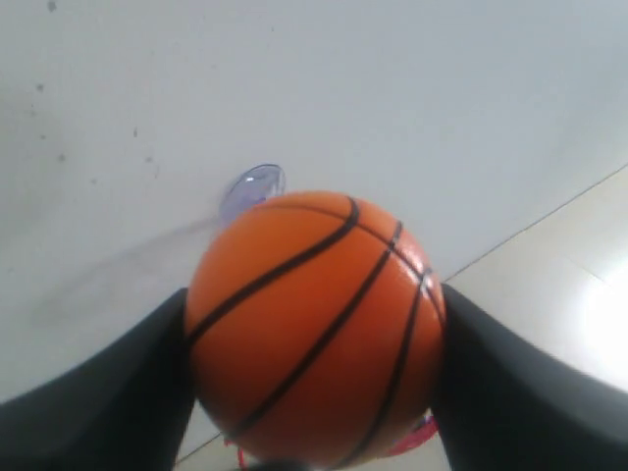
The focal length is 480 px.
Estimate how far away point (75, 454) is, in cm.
5.5
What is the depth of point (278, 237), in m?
0.094
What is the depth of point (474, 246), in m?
0.609
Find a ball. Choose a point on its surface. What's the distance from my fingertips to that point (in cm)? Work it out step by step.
Where the fingertips would meet: at (318, 342), depth ≈ 12.0 cm
Ball: at (315, 309), depth ≈ 8.7 cm
Forward = object depth - fingertip depth = 8.7 - 12.0 = -3.3 cm
Right of the fingertips ≈ -0.1 cm
Down from the fingertips ≈ -1.5 cm
Total distance = √(forward² + right² + down²) = √((-3.3)² + (-0.1)² + (-1.5)²) = 3.6 cm
